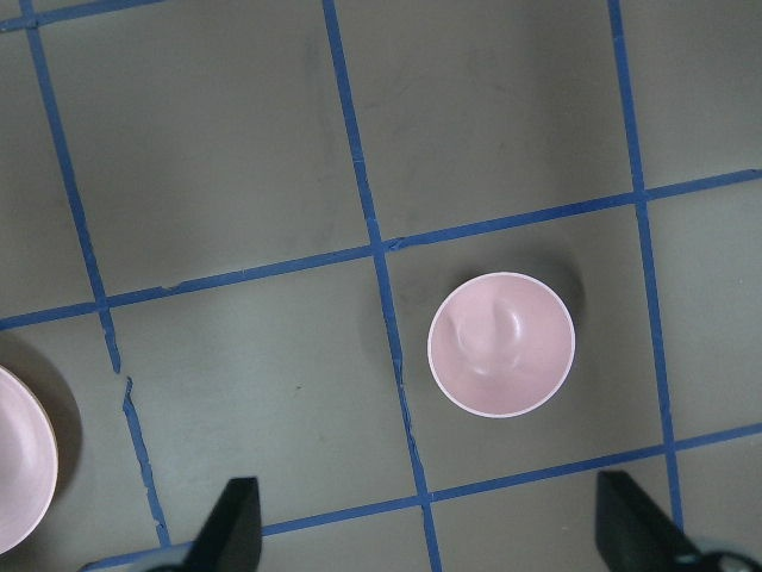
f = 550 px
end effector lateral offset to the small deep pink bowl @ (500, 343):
Right 3.5 inches
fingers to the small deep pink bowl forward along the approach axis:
13.0 inches
